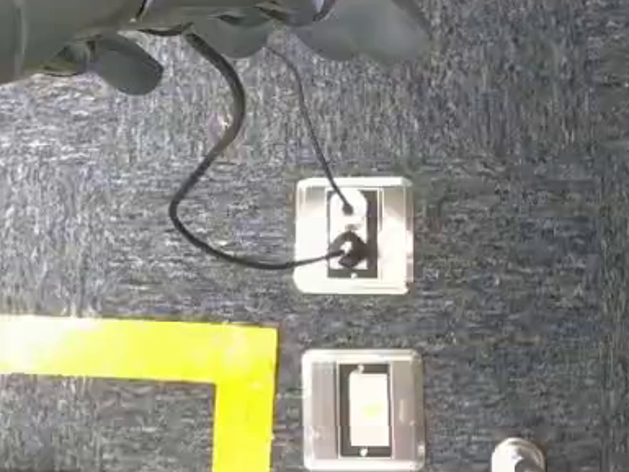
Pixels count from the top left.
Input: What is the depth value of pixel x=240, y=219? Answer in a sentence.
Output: Looking through the camera, pixel x=240, y=219 is about 0.742 m away.
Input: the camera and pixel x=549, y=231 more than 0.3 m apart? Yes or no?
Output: yes
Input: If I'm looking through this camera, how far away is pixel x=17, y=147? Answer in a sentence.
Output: The z-distance from the camera to pixel x=17, y=147 is 0.769 m.
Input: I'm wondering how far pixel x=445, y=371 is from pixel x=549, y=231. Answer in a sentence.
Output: Pixel x=549, y=231 and pixel x=445, y=371 are 0.174 m apart.
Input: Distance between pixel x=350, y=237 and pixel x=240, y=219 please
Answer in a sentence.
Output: A string stretched from pixel x=350, y=237 to pixel x=240, y=219 would measure 0.116 m.
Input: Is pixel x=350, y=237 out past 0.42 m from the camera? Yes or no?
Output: yes
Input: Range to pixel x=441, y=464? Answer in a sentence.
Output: The camera sees pixel x=441, y=464 at a depth of 0.695 m.
